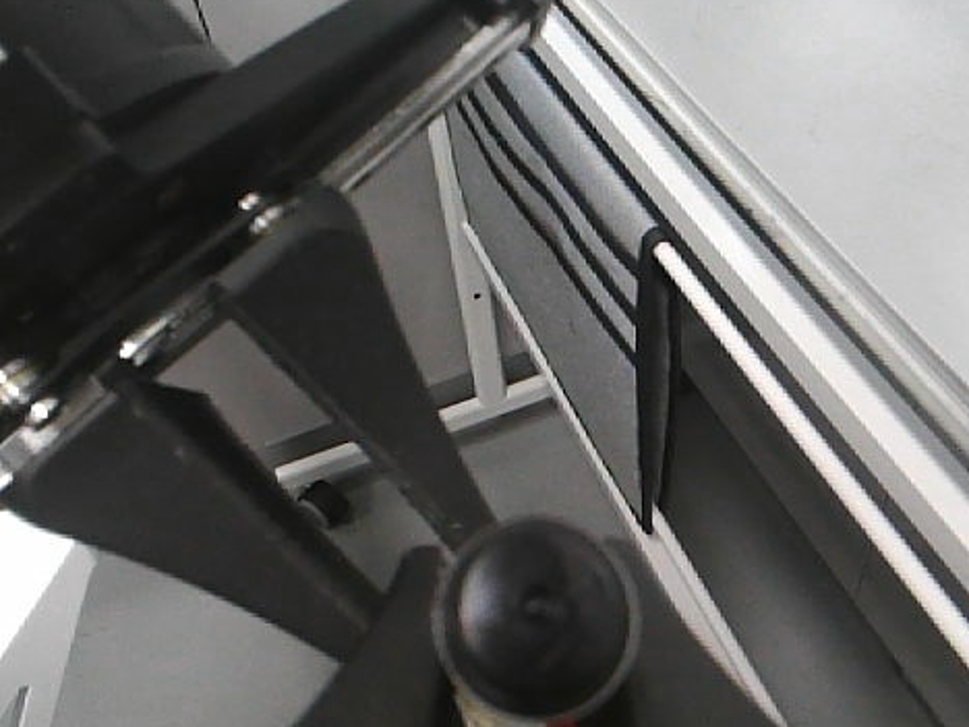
**In this picture, how far from the camera is the black cap at x=539, y=601 (cm)?**
8 centimetres

**In this image, is the black cap at x=539, y=601 narrower than 3 centimetres? Return a boolean.**
True

